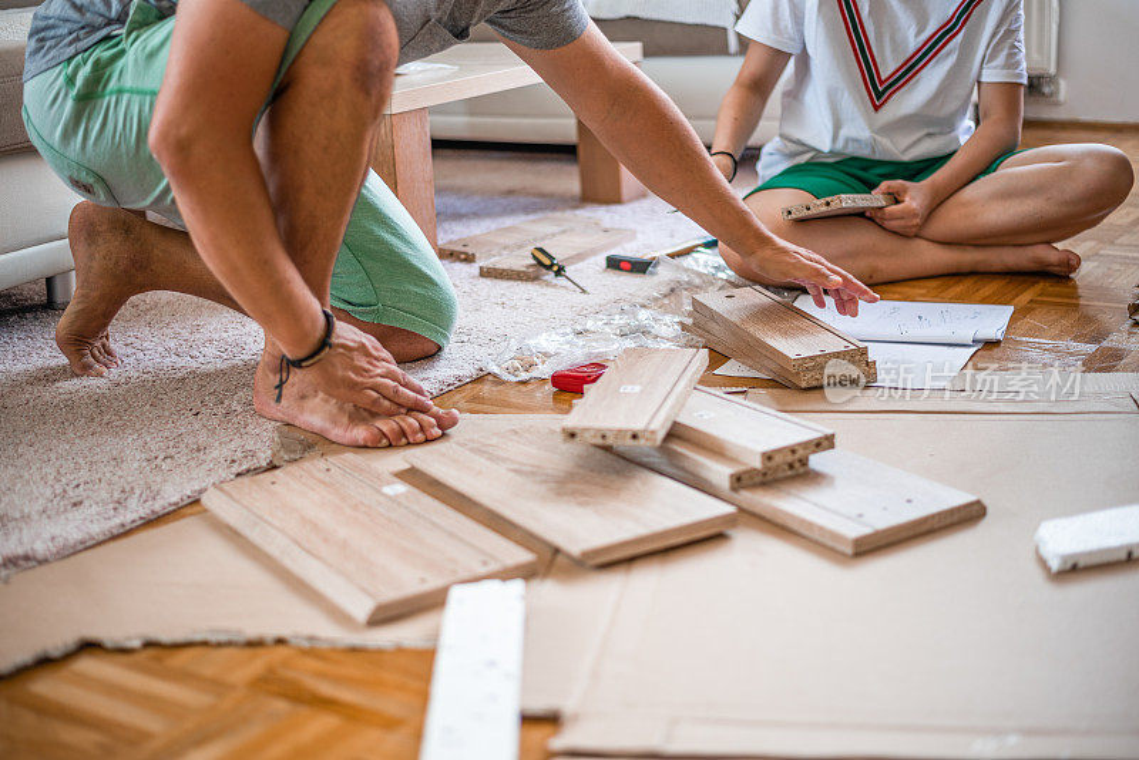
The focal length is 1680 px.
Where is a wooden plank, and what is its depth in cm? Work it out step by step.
Position in the image: (573, 495)
Edges: (405, 456), (729, 527)
Span in pixels = sqrt((729 - 405)^2 + (527 - 456)^2) = 332 px
Physical span ≈ 39.2 cm
Distance = focal length * physical span / span in pixels = 1680 * 39.2 / 332 = 198.4 cm
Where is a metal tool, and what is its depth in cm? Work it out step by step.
Position in the image: (655, 256)
Edges: (607, 268), (715, 241)
Span in pixels = sqrt((715 - 607)^2 + (268 - 241)^2) = 111 px
Physical span ≈ 20.4 cm
Distance = focal length * physical span / span in pixels = 1680 * 20.4 / 111 = 308.8 cm
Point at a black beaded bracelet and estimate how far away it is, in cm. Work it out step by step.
Position in the image: (305, 359)
Edges: (276, 402), (335, 318)
Span in pixels = sqrt((335 - 276)^2 + (402 - 318)^2) = 103 px
Physical span ≈ 13.6 cm
Distance = focal length * physical span / span in pixels = 1680 * 13.6 / 103 = 221.8 cm
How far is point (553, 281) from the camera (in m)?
3.06
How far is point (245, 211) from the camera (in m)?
1.98
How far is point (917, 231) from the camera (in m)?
2.89
